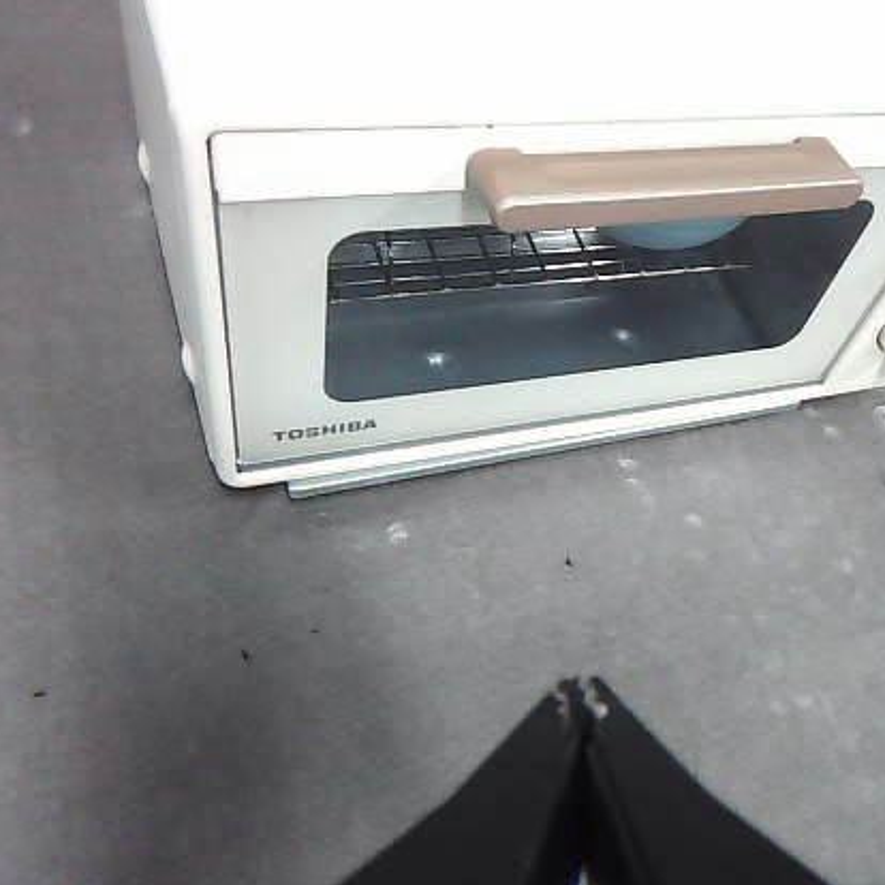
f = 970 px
For the fingers to point straight at the handle at (663, 187), how much horizontal and vertical travel is needed (cm)? A rough figure will do. Count right and up as positive. (3, 6)
In the direction the gripper is pointing, how far off is the handle at (663, 187) (cm)? A rough figure will do. 22
